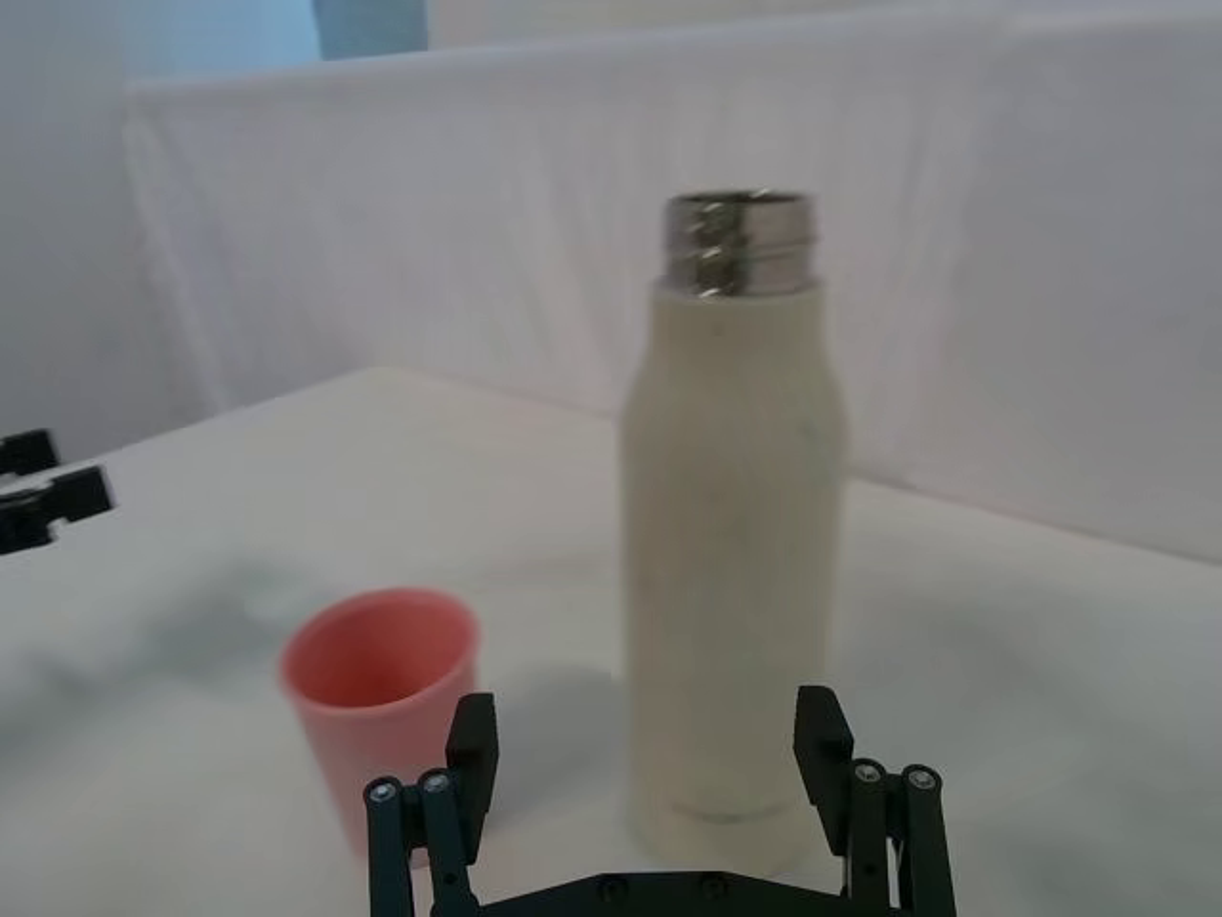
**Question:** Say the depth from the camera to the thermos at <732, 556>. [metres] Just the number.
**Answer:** 0.211

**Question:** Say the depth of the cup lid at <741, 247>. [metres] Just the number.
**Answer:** 0.184

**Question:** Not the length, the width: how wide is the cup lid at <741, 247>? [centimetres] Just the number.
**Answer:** 2.6

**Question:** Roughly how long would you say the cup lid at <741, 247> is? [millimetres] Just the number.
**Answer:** 38

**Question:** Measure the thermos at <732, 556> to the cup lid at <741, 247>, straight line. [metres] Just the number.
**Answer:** 0.083

